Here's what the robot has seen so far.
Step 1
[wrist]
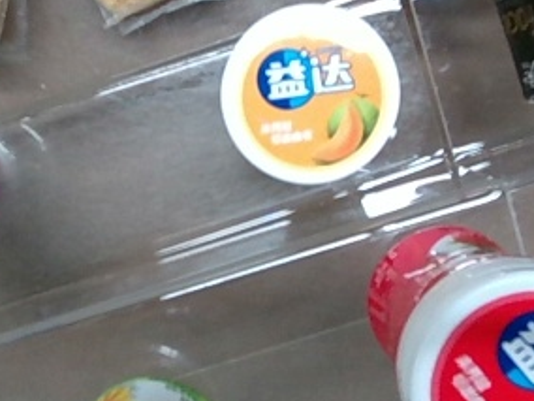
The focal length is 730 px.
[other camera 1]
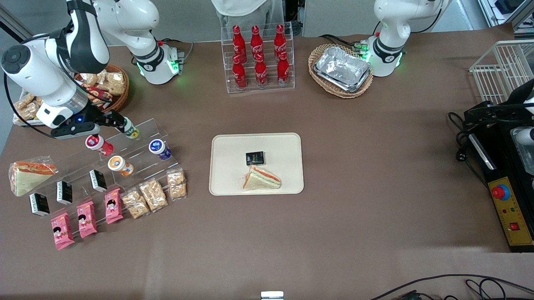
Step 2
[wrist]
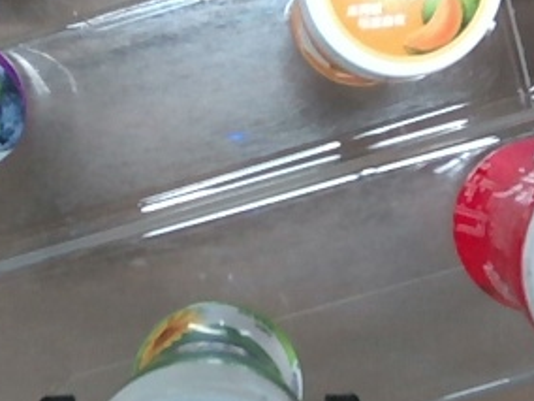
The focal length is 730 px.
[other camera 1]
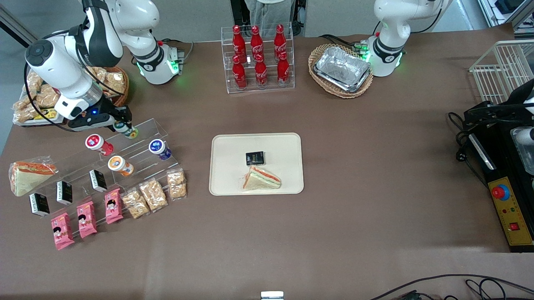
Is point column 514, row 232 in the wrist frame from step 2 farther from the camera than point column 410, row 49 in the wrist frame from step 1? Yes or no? No
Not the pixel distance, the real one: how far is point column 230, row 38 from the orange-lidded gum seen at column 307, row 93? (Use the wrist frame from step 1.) 17.1 cm
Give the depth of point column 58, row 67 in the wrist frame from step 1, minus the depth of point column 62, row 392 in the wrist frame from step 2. 15.4 cm
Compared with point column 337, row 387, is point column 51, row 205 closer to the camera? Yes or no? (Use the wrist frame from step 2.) No
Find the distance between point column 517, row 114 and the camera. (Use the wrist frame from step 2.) 36.3 cm
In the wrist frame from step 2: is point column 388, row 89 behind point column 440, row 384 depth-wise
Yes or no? Yes
